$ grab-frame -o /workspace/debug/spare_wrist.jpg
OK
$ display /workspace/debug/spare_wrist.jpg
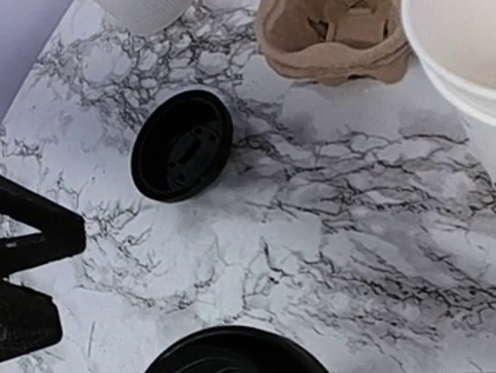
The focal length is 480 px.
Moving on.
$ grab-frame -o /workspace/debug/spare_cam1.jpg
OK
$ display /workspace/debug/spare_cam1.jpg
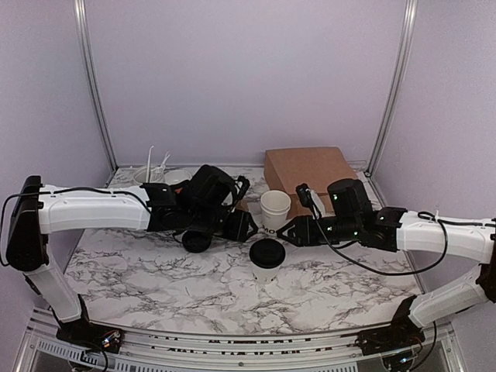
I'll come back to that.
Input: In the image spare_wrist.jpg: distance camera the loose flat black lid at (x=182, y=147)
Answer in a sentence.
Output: The loose flat black lid at (x=182, y=147) sits 0.363 metres from the camera.
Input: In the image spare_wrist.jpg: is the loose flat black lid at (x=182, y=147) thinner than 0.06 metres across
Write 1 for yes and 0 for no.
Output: 0
